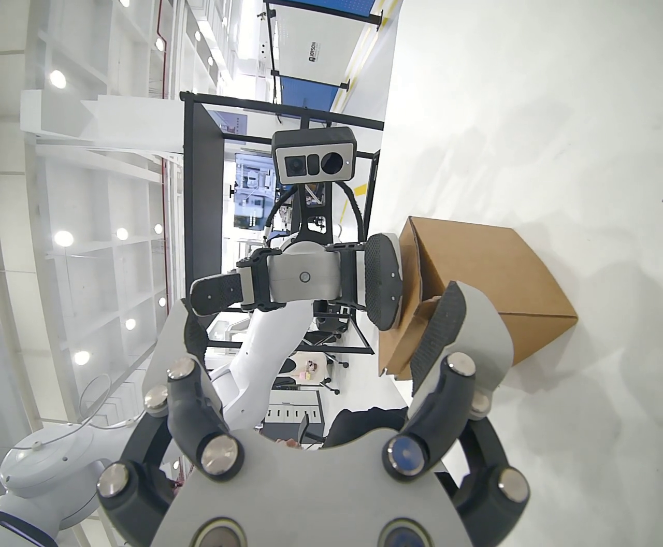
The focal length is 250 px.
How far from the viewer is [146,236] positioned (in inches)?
166.78

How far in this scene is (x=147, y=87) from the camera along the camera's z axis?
3.706m

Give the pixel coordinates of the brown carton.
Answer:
(481, 270)

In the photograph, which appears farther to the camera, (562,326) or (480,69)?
(480,69)

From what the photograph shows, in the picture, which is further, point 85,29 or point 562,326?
point 85,29

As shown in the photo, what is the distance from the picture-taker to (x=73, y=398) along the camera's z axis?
3.057m

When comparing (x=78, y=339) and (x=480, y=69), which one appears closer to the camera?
(x=480, y=69)

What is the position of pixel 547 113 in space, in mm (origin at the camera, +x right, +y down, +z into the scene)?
(152, -108, 155)

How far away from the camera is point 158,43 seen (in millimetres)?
3680

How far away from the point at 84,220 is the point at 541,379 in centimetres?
455.5

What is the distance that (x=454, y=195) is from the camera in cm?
24.8

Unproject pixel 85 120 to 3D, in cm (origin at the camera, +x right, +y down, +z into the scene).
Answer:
(-273.5, -173.9, 262.5)

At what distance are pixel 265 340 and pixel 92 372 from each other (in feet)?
14.923

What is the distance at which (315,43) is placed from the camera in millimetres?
2396

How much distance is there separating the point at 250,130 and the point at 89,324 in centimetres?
350.4

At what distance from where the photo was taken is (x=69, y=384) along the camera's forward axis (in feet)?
9.873

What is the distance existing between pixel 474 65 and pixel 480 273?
0.228 meters

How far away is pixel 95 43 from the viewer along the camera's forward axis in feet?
9.072
